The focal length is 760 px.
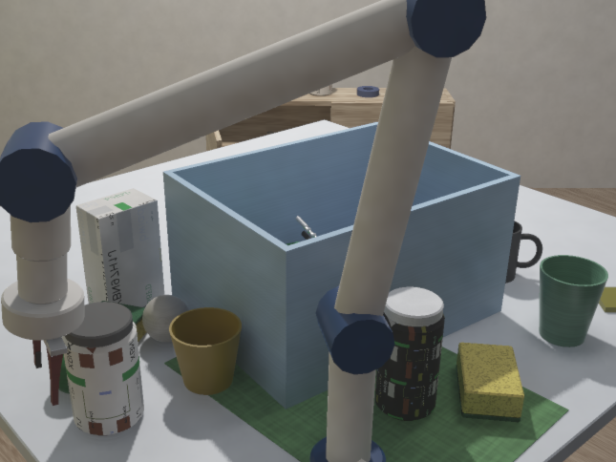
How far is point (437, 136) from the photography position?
231.4 cm

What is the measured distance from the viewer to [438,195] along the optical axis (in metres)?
1.19

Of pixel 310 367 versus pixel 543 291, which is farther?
pixel 543 291

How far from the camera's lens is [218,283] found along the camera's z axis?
1.00 meters

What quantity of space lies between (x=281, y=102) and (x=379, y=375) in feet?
1.40

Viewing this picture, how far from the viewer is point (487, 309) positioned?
1131 millimetres

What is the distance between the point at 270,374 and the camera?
0.95 m

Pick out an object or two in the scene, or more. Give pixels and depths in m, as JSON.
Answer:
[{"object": "jar", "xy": [412, 354], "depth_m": 0.873}, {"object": "sponge", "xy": [489, 382], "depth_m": 0.929}, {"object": "box", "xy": [121, 248], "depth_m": 1.087}]

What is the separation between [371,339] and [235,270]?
0.29 metres

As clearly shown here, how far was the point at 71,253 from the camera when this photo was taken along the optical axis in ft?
4.29

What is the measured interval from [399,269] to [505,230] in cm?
20.5

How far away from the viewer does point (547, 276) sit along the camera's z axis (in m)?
1.04

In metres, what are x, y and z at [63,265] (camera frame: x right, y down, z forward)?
(-0.208, 0.030, 0.640)

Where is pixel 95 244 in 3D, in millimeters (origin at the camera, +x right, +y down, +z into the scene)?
(-303, 20, 1073)

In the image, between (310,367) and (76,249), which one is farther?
(76,249)

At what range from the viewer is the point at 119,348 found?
84.5 centimetres

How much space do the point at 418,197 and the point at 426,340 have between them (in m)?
0.40

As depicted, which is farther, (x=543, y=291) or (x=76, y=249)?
(x=76, y=249)
